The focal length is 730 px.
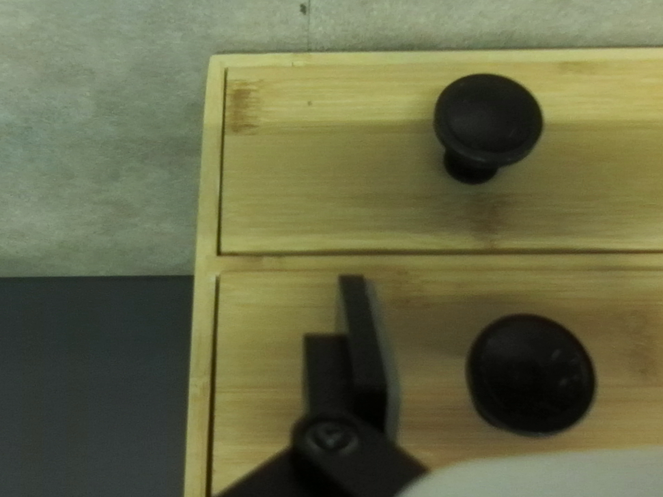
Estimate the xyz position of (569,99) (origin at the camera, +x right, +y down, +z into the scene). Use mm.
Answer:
(75, -47, 242)

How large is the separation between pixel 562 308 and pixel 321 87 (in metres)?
0.100

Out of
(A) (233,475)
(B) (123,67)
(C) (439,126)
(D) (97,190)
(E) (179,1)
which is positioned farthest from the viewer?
(D) (97,190)

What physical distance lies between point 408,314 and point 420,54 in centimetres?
9.3

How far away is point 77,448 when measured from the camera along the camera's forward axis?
16.51 inches

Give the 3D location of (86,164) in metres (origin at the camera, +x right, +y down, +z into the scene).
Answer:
(-0.108, -0.037, 0.316)

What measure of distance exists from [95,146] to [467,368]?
7.58 inches

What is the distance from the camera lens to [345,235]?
8.41 inches

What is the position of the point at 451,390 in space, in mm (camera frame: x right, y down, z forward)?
(32, 38, 196)

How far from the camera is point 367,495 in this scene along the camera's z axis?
0.094 metres

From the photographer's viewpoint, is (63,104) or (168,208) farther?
(168,208)

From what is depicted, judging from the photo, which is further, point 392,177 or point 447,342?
point 392,177

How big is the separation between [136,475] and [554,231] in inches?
11.90

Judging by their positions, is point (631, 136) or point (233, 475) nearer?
point (233, 475)

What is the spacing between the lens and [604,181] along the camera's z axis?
22.9 centimetres

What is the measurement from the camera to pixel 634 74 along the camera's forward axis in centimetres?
24.8

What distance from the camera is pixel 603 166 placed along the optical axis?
231 millimetres

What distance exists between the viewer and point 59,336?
17.14 inches

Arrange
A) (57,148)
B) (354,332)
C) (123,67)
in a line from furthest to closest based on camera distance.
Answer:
1. (57,148)
2. (123,67)
3. (354,332)

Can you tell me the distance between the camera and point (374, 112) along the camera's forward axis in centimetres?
23.4

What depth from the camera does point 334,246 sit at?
0.212 metres

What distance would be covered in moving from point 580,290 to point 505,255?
0.074 ft

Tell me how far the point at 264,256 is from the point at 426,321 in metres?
0.049
